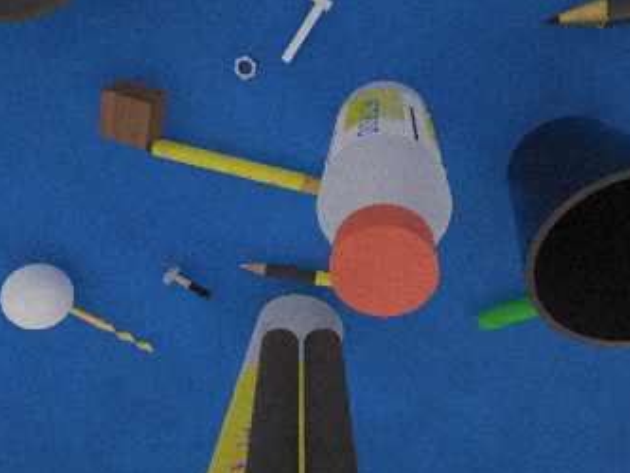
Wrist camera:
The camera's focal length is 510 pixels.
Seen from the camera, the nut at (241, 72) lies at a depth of 24.1 cm.
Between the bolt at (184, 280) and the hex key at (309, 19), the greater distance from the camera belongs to the bolt.
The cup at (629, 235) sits 22.9 cm from the camera.
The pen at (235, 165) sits 26.1 cm from the camera.
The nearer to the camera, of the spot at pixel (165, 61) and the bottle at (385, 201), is the bottle at (385, 201).
